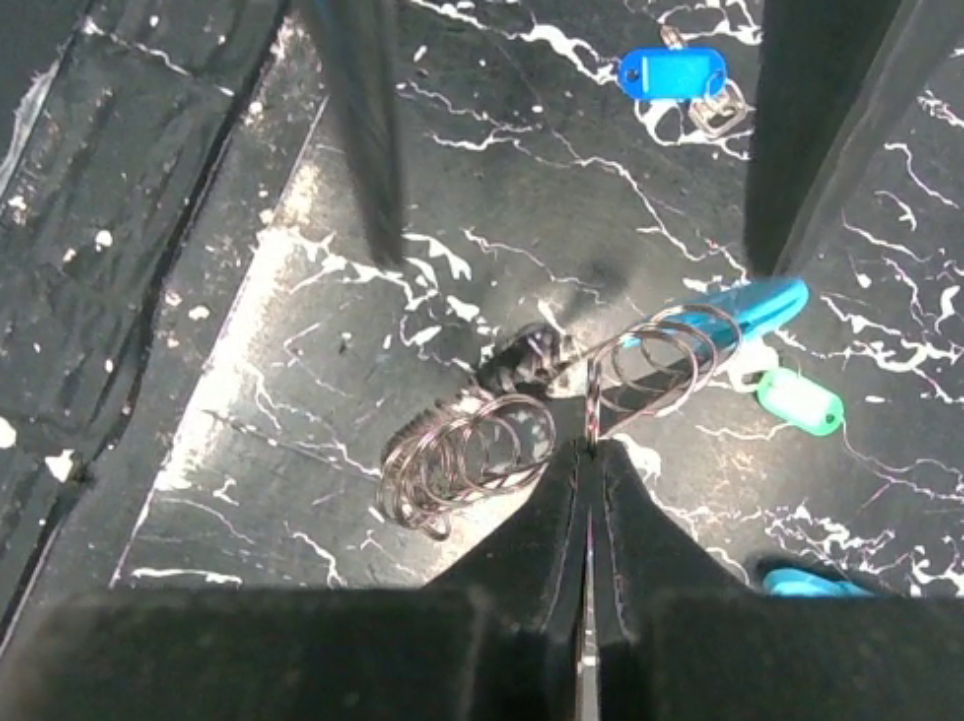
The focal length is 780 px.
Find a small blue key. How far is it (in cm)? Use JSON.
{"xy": [653, 71], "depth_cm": 34.3}
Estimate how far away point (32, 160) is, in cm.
30.6
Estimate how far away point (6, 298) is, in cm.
30.9
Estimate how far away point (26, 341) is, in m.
0.313
